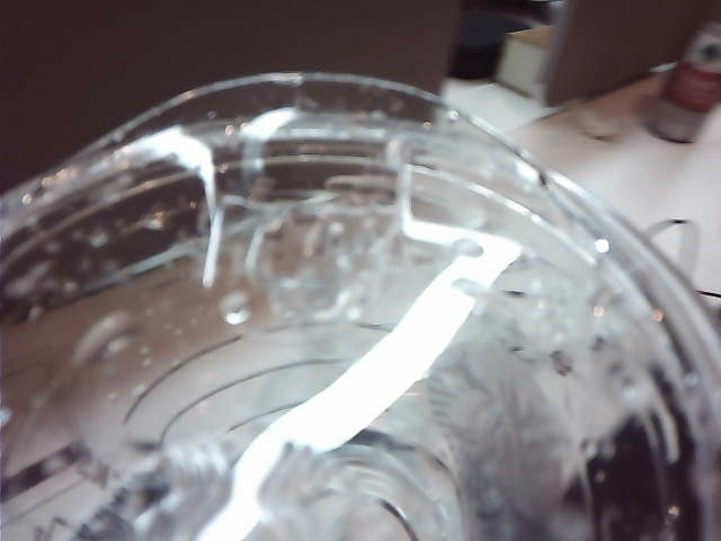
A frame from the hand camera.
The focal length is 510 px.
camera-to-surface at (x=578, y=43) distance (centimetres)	65.6
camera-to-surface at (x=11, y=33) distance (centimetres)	27.8
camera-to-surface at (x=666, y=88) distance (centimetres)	69.2
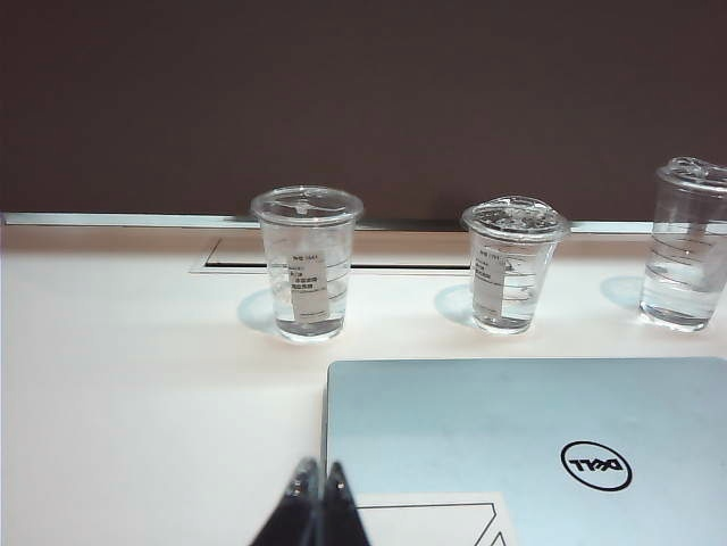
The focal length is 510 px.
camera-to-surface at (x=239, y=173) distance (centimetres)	70.8
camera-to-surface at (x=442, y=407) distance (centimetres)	36.2
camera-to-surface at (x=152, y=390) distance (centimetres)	40.2
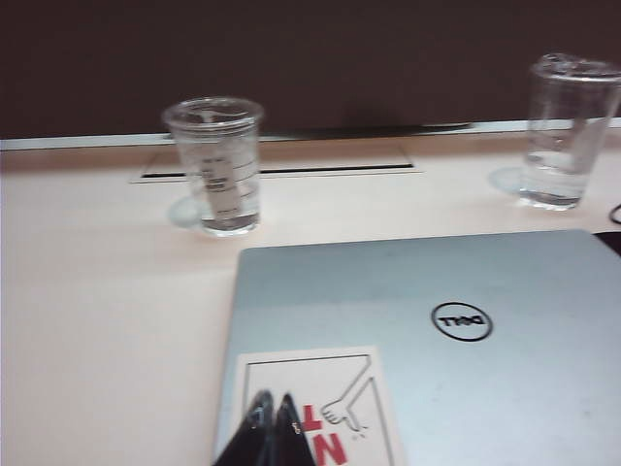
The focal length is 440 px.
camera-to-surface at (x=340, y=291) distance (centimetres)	34.7
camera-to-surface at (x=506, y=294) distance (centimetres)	33.9
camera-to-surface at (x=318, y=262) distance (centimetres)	38.2
